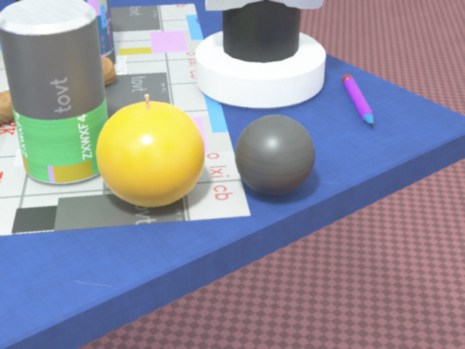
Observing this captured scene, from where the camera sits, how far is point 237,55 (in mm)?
611

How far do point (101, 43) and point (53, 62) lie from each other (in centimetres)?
21.6

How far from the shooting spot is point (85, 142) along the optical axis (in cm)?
49.0

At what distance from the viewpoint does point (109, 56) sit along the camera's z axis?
676 mm

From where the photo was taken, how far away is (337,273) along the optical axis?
1348 mm

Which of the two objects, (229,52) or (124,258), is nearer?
(124,258)

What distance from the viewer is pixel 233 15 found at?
594mm

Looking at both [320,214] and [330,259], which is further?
[330,259]

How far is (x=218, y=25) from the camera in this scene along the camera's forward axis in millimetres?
785

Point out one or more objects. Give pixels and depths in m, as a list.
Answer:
- can [55, 86]: 0.460 m
- pen [358, 99]: 0.603 m

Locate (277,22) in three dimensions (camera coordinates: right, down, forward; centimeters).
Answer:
(3.9, -13.0, 59.0)

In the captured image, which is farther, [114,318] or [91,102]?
[91,102]

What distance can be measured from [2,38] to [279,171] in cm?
20.2

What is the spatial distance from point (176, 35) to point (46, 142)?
31.3 cm

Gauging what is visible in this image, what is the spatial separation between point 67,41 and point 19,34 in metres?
0.030

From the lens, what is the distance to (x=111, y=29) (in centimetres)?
67.2

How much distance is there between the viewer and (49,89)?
0.460 m

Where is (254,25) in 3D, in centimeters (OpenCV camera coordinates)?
(1.9, -12.7, 58.9)
